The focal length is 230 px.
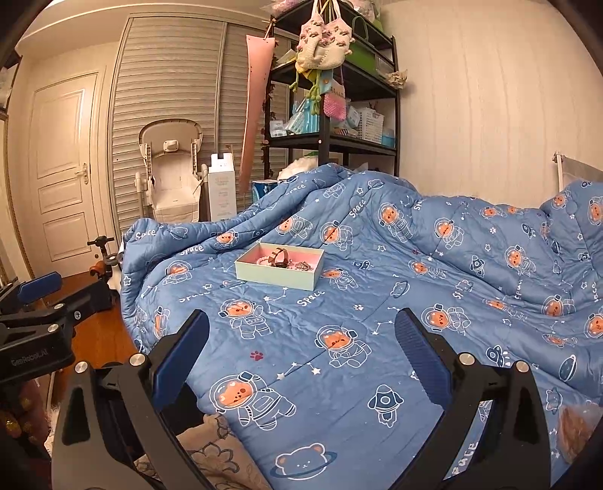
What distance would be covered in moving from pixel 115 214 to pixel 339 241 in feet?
5.236

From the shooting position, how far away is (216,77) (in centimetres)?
145.3

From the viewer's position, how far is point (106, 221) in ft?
4.255

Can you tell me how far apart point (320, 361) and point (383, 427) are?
0.485 ft

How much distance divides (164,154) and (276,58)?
0.987 m

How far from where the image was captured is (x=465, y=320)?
1.202 feet

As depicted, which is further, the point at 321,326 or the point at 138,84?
the point at 138,84

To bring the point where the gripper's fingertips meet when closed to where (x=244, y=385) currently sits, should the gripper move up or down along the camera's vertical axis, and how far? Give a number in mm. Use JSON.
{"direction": "down", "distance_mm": 156}

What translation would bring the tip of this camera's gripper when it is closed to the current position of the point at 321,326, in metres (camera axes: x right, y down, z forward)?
(0.037, 0.116, 0.274)

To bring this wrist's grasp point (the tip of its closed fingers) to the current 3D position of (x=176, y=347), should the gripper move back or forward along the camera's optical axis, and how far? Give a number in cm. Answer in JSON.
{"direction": "back", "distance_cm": 5.3}

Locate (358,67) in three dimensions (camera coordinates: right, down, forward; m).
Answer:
(0.320, -0.970, 0.981)

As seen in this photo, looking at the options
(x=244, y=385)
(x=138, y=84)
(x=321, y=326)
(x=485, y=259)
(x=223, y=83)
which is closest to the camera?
(x=244, y=385)

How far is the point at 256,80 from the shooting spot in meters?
0.998

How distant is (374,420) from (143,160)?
1841mm

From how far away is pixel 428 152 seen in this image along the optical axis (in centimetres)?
129.5

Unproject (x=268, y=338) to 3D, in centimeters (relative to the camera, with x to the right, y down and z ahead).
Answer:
(-5.4, 16.0, 36.3)

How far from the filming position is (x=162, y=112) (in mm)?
1290

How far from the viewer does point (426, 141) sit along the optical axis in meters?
1.281

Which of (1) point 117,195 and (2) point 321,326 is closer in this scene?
(2) point 321,326

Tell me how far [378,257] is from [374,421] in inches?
19.92

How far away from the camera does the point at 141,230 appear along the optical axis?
0.559 meters

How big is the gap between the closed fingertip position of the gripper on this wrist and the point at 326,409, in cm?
20.4

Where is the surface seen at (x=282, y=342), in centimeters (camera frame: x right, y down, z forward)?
(-3.1, 16.3, 35.8)

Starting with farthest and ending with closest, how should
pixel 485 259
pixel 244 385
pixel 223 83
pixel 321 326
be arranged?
pixel 223 83 → pixel 485 259 → pixel 321 326 → pixel 244 385

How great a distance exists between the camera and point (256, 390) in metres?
0.262

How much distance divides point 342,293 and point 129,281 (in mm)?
559

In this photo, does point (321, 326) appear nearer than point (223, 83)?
Yes
